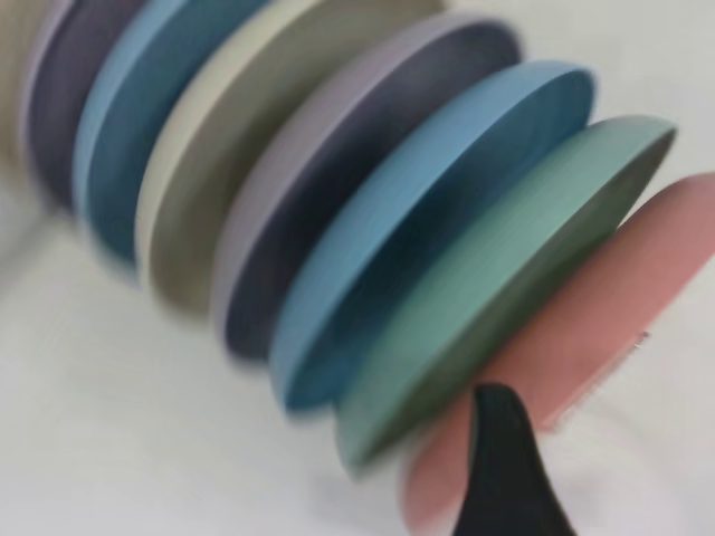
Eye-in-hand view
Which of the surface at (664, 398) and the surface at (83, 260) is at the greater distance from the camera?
the surface at (83, 260)

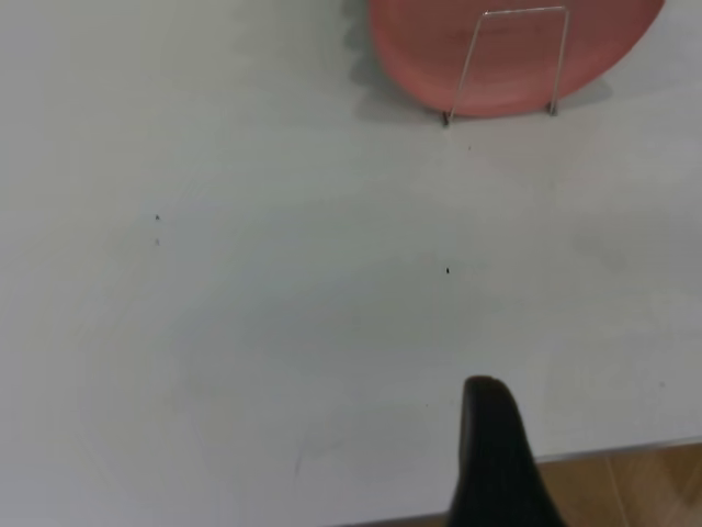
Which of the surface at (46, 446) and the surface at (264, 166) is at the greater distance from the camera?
the surface at (264, 166)

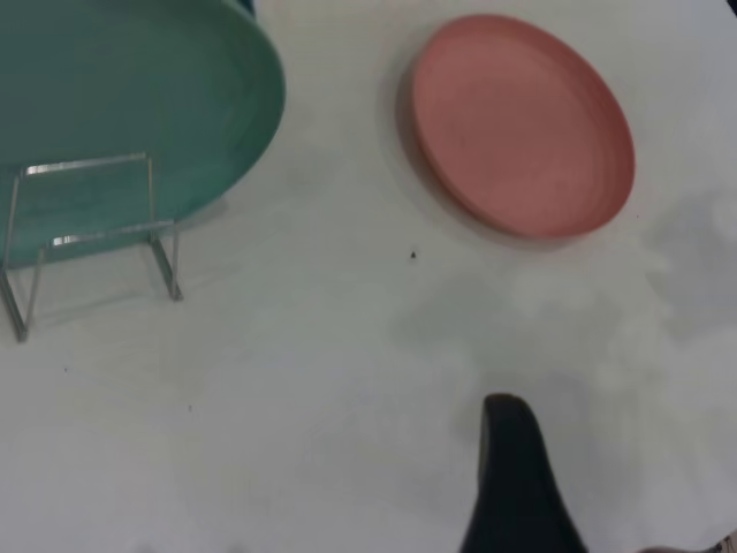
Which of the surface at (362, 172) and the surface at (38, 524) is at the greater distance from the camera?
the surface at (362, 172)

